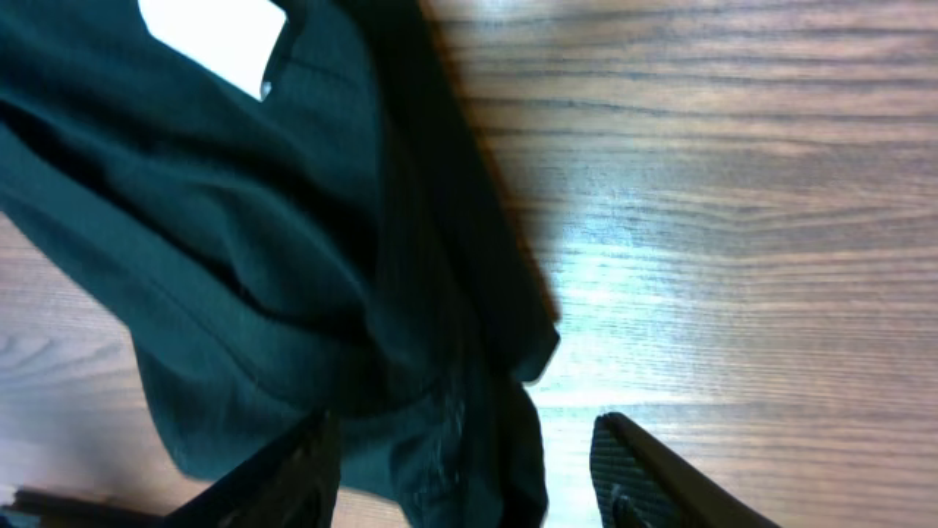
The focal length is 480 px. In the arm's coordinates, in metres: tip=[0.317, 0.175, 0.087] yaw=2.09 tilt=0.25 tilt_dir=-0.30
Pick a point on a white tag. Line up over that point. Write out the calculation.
White tag: pixel (223, 31)
Spot straight below the gripper: (515, 213)
Gap right in the image ≈ -0.096 m
Gap up in the image ≈ 0.058 m
Image right, in the arm's axes = (cos(yaw), sin(yaw)) = (cos(2.09), sin(2.09)) = (-0.496, 0.868)
Image up, in the arm's axes = (-sin(yaw), cos(yaw)) = (-0.868, -0.496)
Move = gap right × image right + gap up × image up = -0.096 × (-0.496, 0.868) + 0.058 × (-0.868, -0.496) = (-0.003, -0.112) m
New position = tip + move = (0.317, 0.175) + (-0.003, -0.112) = (0.314, 0.063) m
Distance to move = √((-0.003)² + (-0.112)²) = 0.112 m
Already lined up (within 0.02 m)? 0.112 ≥ 0.02, so no
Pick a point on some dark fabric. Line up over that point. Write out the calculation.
Dark fabric: pixel (282, 229)
Spot straight below the gripper: (515, 213)
Gap right in the image ≈ -0.085 m
Gap up in the image ≈ -0.008 m
Image right, in the arm's axes = (cos(yaw), sin(yaw)) = (cos(2.09), sin(2.09)) = (-0.496, 0.868)
Image up, in the arm's axes = (-sin(yaw), cos(yaw)) = (-0.868, -0.496)
Move = gap right × image right + gap up × image up = -0.085 × (-0.496, 0.868) + (-0.008) × (-0.868, -0.496) = (0.049, -0.070) m
New position = tip + move = (0.317, 0.175) + (0.049, -0.070) = (0.366, 0.105) m
Distance to move = √(0.049² + (-0.070)²) = 0.085 m
Already lined up (within 0.02 m)? 0.085 ≥ 0.02, so no
